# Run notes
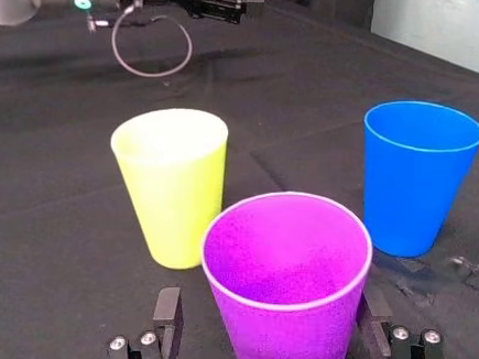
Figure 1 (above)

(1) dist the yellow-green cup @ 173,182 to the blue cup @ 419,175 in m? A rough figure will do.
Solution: 0.13 meters.
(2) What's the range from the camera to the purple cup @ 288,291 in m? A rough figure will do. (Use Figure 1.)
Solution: 0.19 meters.
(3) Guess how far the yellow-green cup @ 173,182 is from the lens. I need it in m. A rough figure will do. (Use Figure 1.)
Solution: 0.22 meters.
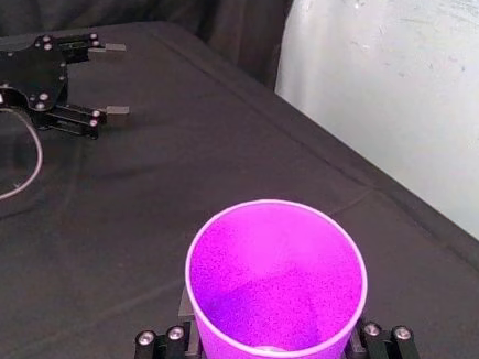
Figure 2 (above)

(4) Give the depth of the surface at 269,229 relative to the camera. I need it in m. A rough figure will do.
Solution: 0.17 meters.
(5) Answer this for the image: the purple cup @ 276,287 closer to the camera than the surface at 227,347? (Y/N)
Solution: N.
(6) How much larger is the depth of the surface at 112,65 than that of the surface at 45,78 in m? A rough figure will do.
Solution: 0.31 meters.
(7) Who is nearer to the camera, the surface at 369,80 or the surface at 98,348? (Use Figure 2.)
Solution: The surface at 98,348.
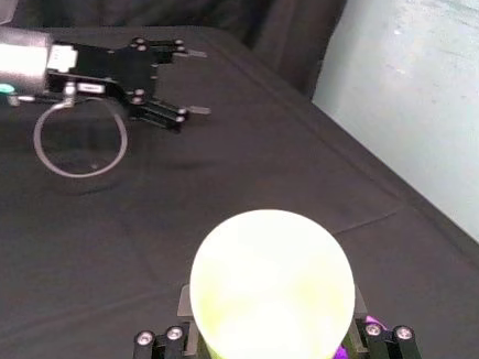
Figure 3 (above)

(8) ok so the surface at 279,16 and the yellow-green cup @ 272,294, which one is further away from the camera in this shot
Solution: The surface at 279,16.
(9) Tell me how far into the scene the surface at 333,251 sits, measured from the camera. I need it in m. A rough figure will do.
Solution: 0.16 meters.
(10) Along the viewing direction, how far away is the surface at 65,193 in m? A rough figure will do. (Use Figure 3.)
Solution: 0.44 meters.
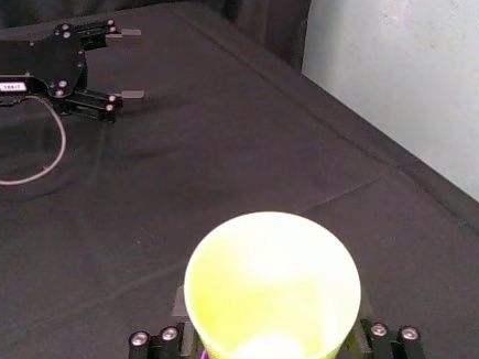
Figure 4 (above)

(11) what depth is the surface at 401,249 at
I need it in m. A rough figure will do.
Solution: 0.37 meters.
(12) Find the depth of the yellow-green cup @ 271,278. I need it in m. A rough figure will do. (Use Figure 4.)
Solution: 0.18 meters.
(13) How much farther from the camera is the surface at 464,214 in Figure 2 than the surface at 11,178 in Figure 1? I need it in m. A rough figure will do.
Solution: 0.36 meters.
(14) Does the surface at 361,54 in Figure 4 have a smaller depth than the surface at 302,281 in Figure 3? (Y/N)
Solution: N.
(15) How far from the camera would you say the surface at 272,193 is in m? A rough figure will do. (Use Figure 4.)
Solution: 0.43 meters.
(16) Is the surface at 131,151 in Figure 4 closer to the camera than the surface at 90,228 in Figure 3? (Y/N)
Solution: N.
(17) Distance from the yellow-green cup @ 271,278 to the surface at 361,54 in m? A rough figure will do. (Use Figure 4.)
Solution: 0.79 meters.
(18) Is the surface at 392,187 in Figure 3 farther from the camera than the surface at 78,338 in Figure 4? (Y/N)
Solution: Y.
